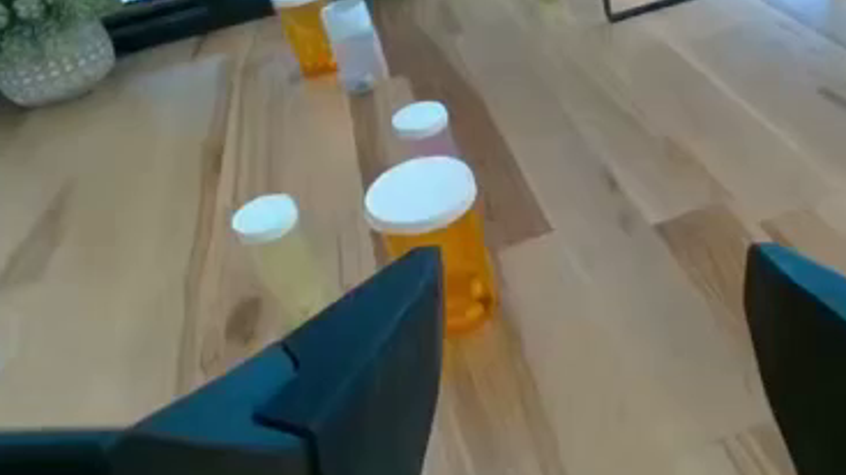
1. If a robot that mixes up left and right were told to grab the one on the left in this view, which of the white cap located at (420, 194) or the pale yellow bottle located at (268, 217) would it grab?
The white cap
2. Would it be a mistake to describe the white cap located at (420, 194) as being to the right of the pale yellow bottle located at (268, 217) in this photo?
No
